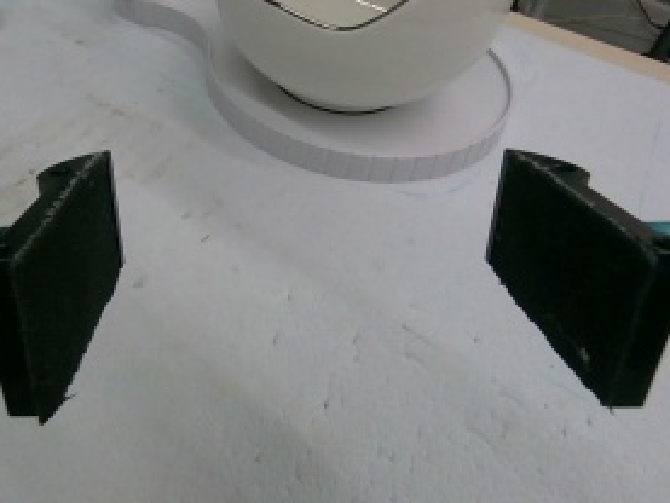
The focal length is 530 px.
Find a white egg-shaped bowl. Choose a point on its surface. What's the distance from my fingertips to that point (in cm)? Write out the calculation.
Where the fingertips would meet: pixel (304, 243), depth ~ 11.2 cm
White egg-shaped bowl: pixel (364, 3), depth ~ 29.0 cm
Forward = object depth - fingertip depth = 29.0 - 11.2 = 17.8 cm
Right of the fingertips ~ 4.7 cm
Down from the fingertips ~ -12.2 cm
Straight-line distance = sqrt(forward**2 + right**2 + down**2) = sqrt(17.8**2 + 4.7**2 + (-12.2)**2) = 22.1 cm
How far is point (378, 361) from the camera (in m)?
0.181
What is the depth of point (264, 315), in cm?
19.0
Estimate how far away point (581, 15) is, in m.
1.781
